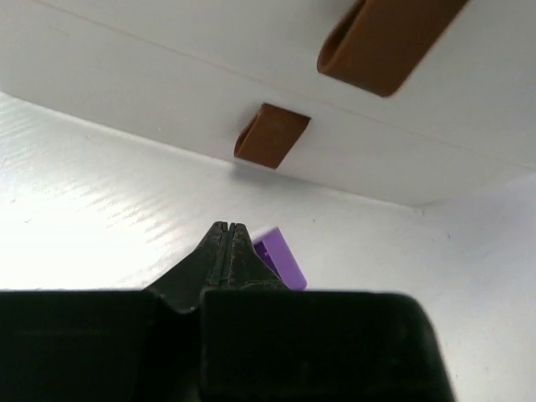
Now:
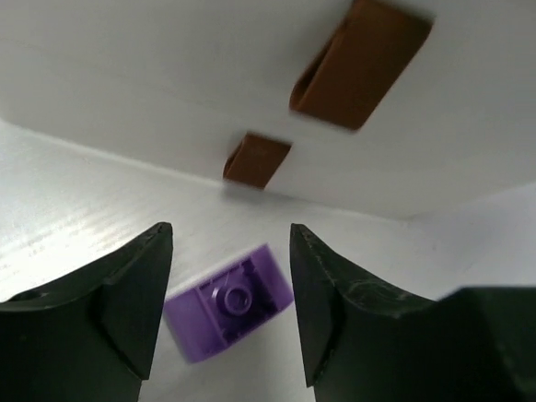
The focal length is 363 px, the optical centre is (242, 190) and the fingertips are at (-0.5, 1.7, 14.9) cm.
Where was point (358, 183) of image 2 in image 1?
[375, 164]
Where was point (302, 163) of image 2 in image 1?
[317, 141]
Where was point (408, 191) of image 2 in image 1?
[427, 174]
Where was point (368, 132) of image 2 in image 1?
[398, 101]
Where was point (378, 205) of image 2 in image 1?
[394, 189]
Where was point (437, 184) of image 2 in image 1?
[460, 167]
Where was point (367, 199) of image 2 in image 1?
[383, 183]
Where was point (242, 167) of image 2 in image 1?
[257, 143]
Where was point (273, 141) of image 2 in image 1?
[292, 113]
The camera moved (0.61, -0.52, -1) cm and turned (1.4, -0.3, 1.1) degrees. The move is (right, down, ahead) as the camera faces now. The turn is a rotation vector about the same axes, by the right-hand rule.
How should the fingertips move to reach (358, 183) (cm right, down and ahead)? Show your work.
In image 1: (375, 164)
Lens distortion: small
Corrected for the turn = (375, 164) rotated by (-1.4, 0.3, -1.1) degrees = (377, 170)
Parallax in x = 377 - 358 = 19 px
Pixels from centre = 377 - 242 = 135 px
Depth = (focal length · move right - pixels from centre · move ahead) / parallax = (363 · 0.61 - 135 · (-1)) / 19 = (221.43 - (-135)) / 19 = 356.43 / 19 = 18.8 cm
Right of the camera = (x - centre x) · depth / focal length = (358 - 242) · 18.8 / 363 = 6.0 cm
Down from the camera = (y - centre y) · depth / focal length = (183 - 190) · 18.8 / 363 = -0.4 cm
From the fingertips = (right, down, depth) - fingertips = (6.0, -0.4, 18.8) - (-0.5, 1.7, 14.9) = (6.5, -2.1, 3.9) cm
Between the fingers? no
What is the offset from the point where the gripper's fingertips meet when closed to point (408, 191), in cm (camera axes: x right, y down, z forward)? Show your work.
In image 1: (427, 174)
Lens distortion: small
Corrected for the turn = (427, 174) rotated by (-1.4, 0.3, -1.1) degrees = (429, 179)
Parallax in x = 429 - 408 = 21 px
Pixels from centre = 429 - 242 = 187 px
Depth = (focal length · move right - pixels from centre · move ahead) / parallax = (363 · 0.61 - 187 · (-1)) / 21 = (221.43 - (-187)) / 21 = 408.43 / 21 = 19.4 cm
Right of the camera = (x - centre x) · depth / focal length = (408 - 242) · 19.4 / 363 = 8.9 cm
Down from the camera = (y - centre y) · depth / focal length = (191 - 190) · 19.4 / 363 = 0.1 cm
From the fingertips = (right, down, depth) - fingertips = (8.9, 0.1, 19.4) - (-0.5, 1.7, 14.9) = (9.4, -1.6, 4.5) cm
Between the fingers? no
